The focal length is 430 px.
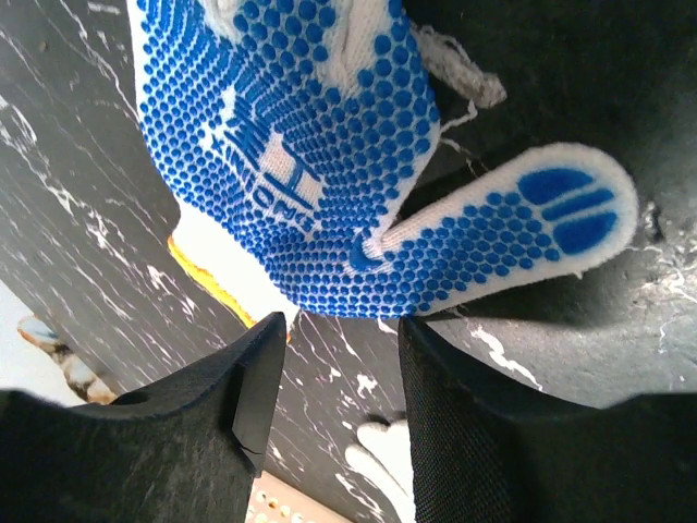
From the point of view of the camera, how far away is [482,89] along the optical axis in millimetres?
91

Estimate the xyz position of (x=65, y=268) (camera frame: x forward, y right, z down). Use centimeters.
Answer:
(37.9, -25.4, 0.2)

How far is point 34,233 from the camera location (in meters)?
0.366

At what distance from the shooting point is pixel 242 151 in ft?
0.418

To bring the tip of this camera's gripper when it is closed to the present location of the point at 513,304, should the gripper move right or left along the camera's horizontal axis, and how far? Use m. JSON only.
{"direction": "right", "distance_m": 0.049}

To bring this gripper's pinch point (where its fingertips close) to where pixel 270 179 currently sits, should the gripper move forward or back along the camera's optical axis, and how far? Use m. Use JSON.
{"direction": "back", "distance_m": 0.021}

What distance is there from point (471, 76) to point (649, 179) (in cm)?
4.1

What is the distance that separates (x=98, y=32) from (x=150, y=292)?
0.580ft

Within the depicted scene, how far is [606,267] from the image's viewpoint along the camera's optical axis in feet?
0.327

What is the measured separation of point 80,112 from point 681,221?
0.750 ft

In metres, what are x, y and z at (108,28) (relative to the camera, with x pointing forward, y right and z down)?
(0.147, -0.084, -0.083)

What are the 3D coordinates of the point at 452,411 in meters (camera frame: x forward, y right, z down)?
(0.077, 0.019, 0.026)

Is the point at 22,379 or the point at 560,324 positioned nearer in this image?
the point at 560,324

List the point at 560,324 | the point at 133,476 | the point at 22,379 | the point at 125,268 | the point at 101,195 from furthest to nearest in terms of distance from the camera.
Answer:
the point at 22,379 > the point at 125,268 > the point at 101,195 > the point at 560,324 > the point at 133,476

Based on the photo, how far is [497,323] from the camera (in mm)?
129

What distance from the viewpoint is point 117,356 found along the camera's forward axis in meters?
0.492

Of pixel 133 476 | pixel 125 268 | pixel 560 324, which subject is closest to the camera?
pixel 133 476

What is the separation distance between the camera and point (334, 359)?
20.0 cm

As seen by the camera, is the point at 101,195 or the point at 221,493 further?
the point at 101,195

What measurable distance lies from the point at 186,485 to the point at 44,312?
66.2cm

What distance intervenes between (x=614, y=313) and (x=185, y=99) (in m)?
0.131

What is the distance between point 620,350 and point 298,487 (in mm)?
349

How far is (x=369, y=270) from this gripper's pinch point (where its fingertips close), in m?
0.027

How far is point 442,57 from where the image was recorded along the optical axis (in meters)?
0.091

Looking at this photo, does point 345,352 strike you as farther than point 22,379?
No

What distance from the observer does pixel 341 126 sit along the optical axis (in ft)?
0.347

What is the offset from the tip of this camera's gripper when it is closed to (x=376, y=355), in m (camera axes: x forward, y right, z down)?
(0.029, 0.014, 0.018)
